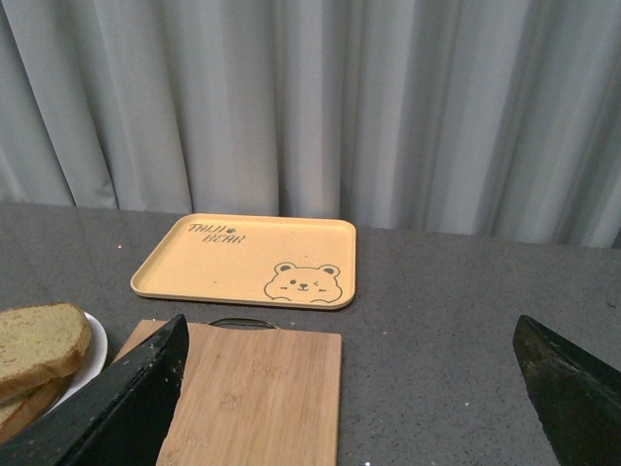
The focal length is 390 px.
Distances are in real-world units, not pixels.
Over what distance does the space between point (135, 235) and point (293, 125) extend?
1.087 ft

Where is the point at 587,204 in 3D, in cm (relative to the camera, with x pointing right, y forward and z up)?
(46.8, 65.7, 4.8)

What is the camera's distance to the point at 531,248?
650 mm

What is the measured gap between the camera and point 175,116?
0.66 metres

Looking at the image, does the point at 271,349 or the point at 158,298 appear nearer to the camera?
the point at 271,349

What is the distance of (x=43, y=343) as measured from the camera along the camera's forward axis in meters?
0.37

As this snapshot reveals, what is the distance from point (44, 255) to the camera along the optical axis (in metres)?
0.63

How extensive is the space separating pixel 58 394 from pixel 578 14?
769 millimetres

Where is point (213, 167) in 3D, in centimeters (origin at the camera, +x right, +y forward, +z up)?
(-16.9, 68.9, 11.5)

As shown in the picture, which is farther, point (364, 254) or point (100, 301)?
point (364, 254)

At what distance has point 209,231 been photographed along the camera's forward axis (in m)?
0.69

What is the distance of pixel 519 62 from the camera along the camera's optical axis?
0.56 meters

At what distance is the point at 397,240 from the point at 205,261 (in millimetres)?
318

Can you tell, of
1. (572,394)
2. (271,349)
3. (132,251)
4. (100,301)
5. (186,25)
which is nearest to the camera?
(572,394)

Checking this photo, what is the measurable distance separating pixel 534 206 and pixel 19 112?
893 mm

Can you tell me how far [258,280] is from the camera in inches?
22.21

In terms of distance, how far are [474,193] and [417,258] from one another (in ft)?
0.51

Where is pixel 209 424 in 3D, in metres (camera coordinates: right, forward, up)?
(-0.091, 0.352, -0.173)

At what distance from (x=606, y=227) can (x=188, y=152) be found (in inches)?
28.35

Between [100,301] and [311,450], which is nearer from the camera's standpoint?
[311,450]

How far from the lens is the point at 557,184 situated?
626 millimetres

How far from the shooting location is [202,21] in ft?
1.84

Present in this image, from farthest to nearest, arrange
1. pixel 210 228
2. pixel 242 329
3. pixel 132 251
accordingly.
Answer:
pixel 210 228 → pixel 132 251 → pixel 242 329
